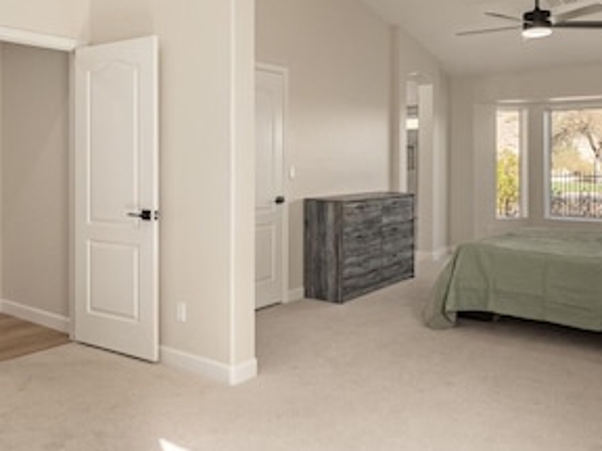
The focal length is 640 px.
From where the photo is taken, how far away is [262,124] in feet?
18.4

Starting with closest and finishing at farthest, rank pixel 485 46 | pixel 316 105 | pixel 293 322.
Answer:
1. pixel 293 322
2. pixel 316 105
3. pixel 485 46

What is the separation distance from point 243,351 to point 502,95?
6535mm

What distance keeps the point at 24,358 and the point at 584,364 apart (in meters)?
3.59

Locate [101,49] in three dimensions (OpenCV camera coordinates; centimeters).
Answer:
(-132, -117, 405)

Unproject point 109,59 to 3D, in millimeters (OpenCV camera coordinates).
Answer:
(-1258, -1089, 4029)

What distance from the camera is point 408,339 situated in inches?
191

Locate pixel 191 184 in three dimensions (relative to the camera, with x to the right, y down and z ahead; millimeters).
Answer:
(-678, -253, 3868)

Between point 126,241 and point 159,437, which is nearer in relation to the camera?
point 159,437

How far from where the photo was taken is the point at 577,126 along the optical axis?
30.4 feet

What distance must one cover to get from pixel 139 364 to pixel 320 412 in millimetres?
1294

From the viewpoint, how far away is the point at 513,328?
521 centimetres

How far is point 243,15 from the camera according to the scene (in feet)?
12.0

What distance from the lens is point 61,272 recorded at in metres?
4.83

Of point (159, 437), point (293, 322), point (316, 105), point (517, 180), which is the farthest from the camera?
point (517, 180)

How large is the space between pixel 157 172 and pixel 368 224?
9.56 ft

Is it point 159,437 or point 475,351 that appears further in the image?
point 475,351

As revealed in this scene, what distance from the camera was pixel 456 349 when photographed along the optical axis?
4.62 m

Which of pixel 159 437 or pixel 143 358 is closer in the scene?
pixel 159 437

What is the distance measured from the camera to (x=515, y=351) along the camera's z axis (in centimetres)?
461

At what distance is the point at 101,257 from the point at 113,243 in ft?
0.56

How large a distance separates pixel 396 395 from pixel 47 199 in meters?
2.97

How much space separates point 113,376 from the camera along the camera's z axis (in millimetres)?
3833
